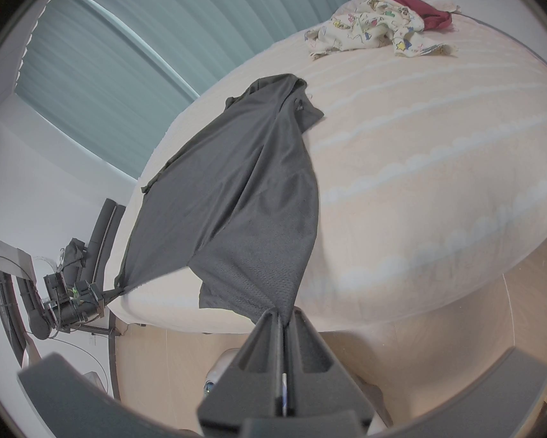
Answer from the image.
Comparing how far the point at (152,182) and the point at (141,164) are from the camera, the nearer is the point at (152,182).
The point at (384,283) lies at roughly 10.7 cm from the camera.
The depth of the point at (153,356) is 78.7 cm.
